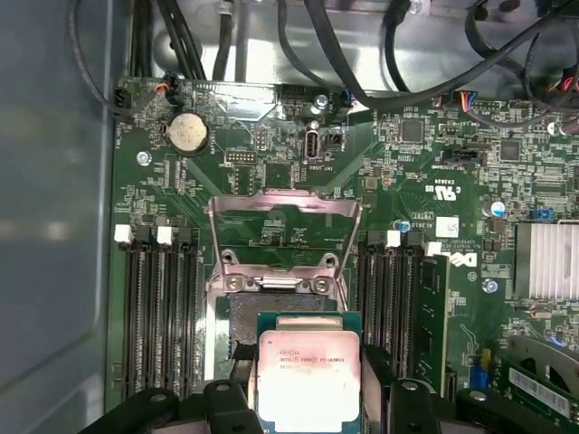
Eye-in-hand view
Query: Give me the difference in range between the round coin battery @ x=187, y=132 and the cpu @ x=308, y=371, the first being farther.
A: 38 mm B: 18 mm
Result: A
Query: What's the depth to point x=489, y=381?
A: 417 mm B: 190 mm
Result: B
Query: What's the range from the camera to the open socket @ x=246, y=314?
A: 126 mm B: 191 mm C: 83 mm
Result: B
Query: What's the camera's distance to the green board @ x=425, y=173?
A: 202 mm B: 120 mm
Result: A
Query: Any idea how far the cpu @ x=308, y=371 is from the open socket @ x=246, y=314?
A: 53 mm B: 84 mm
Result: A
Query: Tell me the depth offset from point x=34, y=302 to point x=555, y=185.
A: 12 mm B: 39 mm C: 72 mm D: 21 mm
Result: C
